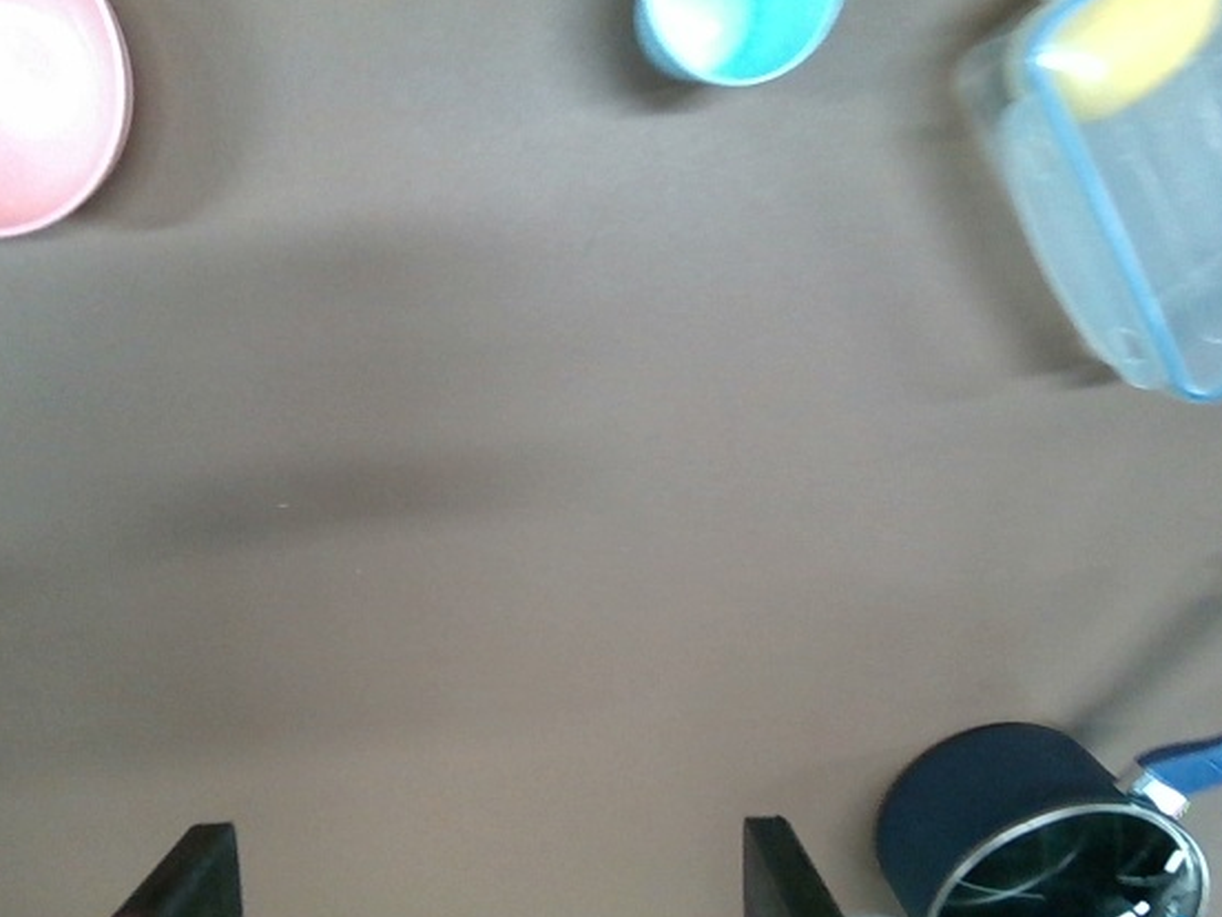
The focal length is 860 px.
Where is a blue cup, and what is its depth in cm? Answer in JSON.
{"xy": [707, 32], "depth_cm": 39.3}
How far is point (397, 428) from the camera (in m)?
0.46
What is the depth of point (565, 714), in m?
0.53
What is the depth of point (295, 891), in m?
0.57
